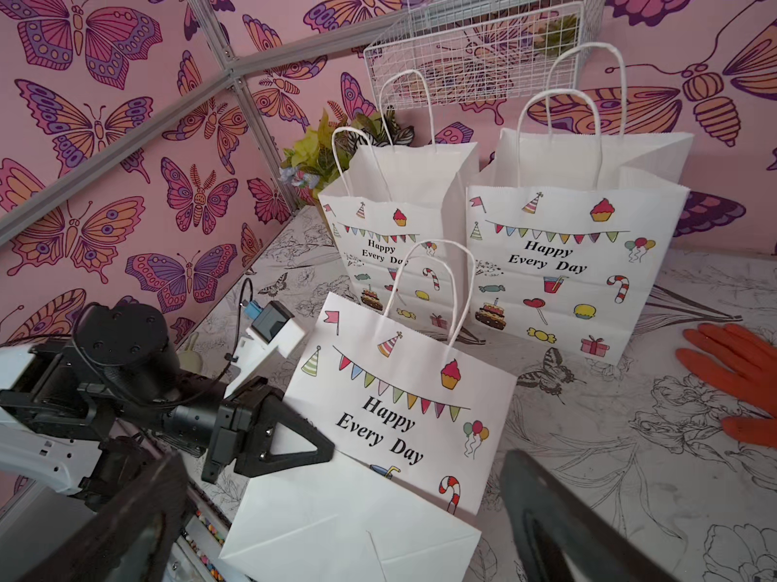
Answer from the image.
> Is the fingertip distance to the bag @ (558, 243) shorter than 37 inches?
yep
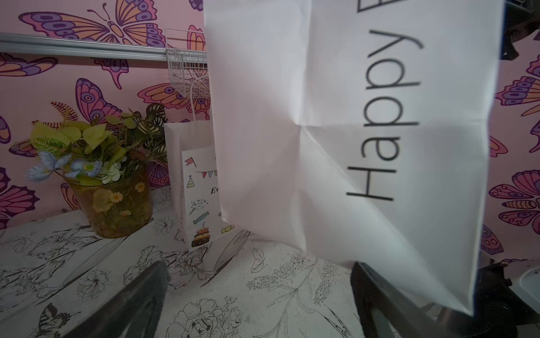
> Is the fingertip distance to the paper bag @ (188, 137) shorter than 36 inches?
yep
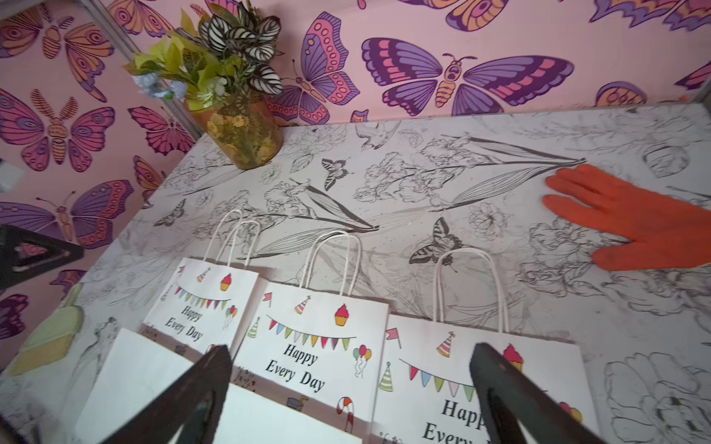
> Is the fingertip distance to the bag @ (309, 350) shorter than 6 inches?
nope
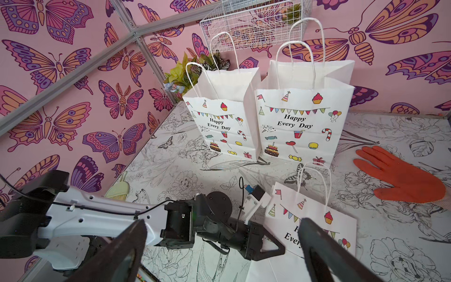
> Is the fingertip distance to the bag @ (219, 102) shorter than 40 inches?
yep
